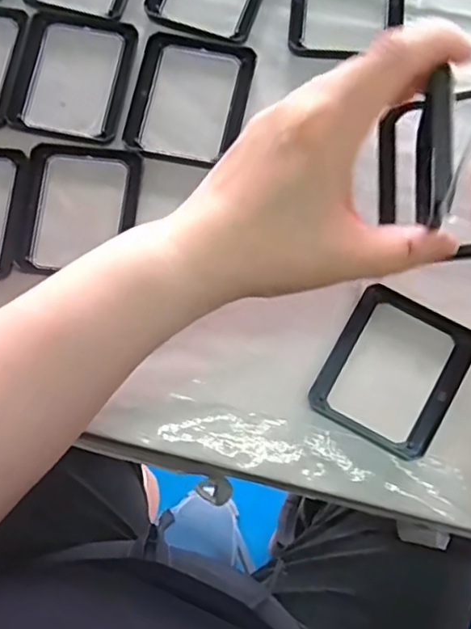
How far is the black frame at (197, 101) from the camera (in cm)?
36.4
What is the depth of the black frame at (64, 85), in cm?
36.8
